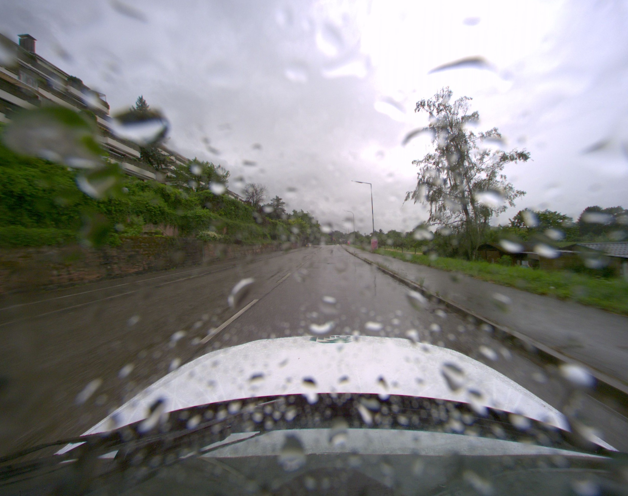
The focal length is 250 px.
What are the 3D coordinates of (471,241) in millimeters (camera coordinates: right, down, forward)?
(12622, -530, 19463)

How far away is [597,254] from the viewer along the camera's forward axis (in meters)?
11.0

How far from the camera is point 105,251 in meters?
11.1

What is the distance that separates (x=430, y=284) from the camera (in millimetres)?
7681

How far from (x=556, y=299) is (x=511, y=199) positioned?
20546mm

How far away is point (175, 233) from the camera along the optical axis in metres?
20.0

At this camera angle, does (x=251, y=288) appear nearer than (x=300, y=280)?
Yes

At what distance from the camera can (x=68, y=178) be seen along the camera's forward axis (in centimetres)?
1040

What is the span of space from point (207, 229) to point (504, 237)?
97.6ft

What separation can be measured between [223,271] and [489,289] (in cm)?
1316

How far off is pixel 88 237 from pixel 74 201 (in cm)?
158

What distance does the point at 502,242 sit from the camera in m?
21.4

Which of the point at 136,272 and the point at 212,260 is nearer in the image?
the point at 136,272

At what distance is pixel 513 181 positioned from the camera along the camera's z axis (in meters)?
21.0

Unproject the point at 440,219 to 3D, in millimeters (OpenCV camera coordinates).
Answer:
(11752, -2576, 22500)

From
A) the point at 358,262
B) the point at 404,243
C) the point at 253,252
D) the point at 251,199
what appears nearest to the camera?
the point at 358,262

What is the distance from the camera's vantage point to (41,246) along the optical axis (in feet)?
28.9

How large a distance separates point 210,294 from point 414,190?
20.6 meters

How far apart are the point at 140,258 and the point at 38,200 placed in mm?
4403

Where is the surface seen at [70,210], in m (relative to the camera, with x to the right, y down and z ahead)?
(-9.60, -1.48, 10.41)

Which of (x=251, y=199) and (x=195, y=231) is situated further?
(x=251, y=199)

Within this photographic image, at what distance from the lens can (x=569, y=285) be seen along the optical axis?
18.1 feet

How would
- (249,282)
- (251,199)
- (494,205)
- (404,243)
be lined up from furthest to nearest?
1. (404,243)
2. (251,199)
3. (494,205)
4. (249,282)
